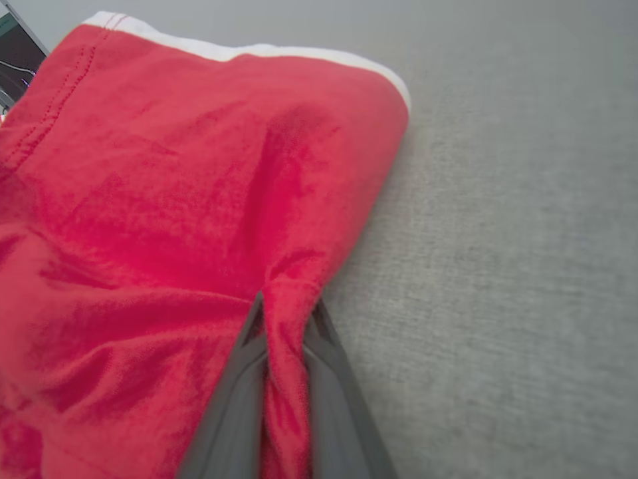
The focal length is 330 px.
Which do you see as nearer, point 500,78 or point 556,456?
point 556,456

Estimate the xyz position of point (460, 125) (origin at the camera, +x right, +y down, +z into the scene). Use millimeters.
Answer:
(57, -46, 144)

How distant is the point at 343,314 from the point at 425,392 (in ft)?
0.104

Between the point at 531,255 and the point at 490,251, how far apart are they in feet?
0.033

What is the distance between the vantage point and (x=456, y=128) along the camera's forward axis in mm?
143

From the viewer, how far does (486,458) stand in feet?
0.232

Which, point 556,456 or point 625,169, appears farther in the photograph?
point 625,169

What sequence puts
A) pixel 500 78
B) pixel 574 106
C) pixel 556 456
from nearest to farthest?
1. pixel 556 456
2. pixel 574 106
3. pixel 500 78

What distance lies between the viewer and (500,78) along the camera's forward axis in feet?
0.518

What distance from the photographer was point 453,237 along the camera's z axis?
0.109 metres

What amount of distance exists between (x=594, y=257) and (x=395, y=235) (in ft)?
0.172

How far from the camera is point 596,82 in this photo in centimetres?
13.6

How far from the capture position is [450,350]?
0.285 feet

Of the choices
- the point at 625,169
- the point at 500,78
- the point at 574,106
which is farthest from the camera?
the point at 500,78

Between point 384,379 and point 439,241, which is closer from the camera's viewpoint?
point 384,379

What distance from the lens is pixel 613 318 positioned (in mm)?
81

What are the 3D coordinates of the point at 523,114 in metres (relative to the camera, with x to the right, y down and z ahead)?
(0.077, -0.048, 0.136)

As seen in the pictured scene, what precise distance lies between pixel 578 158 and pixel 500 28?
0.374ft

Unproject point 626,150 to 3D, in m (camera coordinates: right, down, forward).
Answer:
(0.094, -0.027, 0.110)

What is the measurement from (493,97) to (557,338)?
108 millimetres

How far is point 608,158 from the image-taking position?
4.35 inches

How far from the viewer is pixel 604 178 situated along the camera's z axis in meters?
0.106
